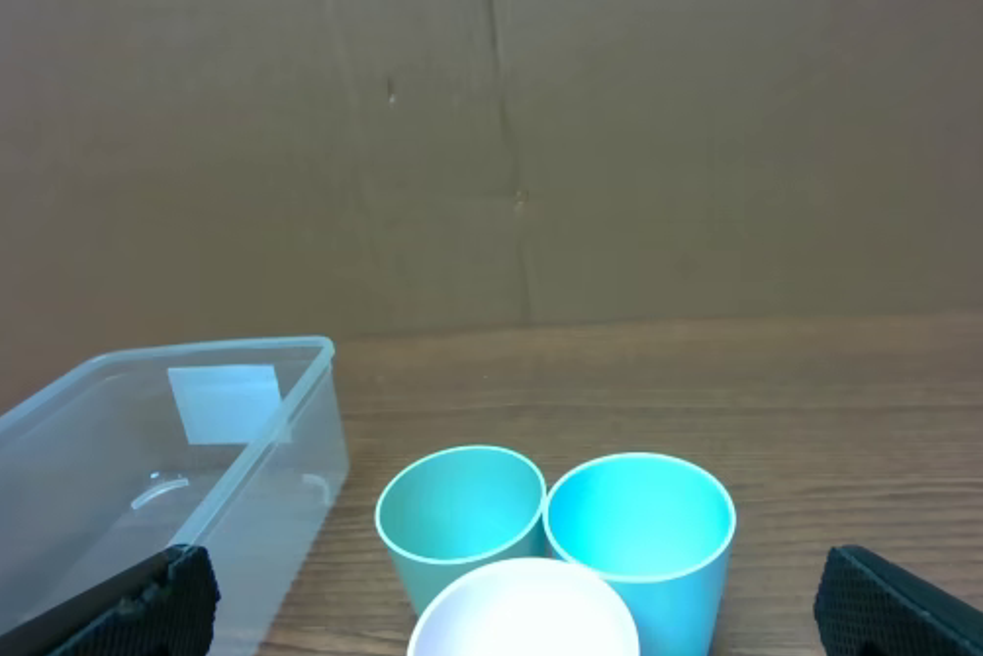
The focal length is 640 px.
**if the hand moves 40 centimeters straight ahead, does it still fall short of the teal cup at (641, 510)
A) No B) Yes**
A) No

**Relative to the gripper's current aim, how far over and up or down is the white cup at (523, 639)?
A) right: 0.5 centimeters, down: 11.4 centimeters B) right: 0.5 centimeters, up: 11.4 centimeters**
A) right: 0.5 centimeters, down: 11.4 centimeters

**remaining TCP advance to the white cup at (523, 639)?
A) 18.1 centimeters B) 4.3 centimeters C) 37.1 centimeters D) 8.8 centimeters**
D) 8.8 centimeters

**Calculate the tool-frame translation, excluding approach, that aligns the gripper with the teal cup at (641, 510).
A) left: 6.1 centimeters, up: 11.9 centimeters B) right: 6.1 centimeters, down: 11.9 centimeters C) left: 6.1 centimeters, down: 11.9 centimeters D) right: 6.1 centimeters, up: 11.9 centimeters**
B) right: 6.1 centimeters, down: 11.9 centimeters

